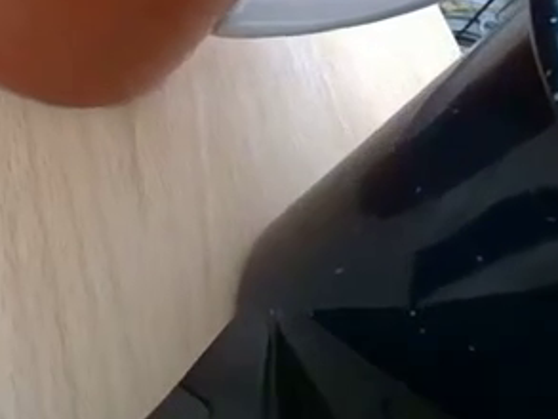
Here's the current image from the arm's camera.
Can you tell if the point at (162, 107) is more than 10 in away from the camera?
no
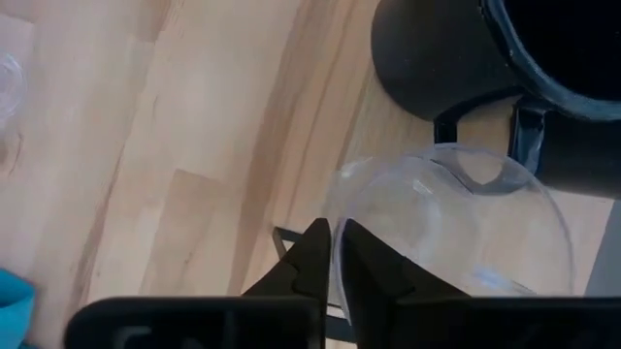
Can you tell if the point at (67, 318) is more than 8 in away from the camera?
yes
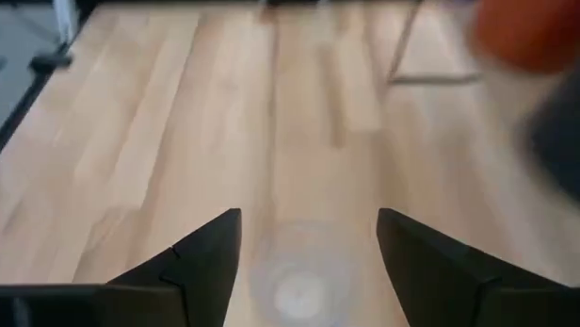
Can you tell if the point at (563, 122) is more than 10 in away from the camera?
no
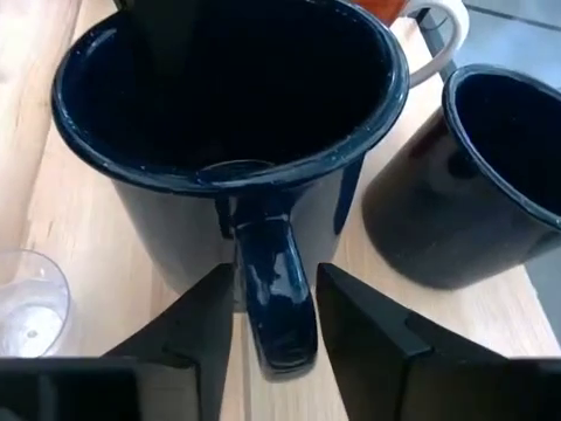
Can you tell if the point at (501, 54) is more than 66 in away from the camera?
yes
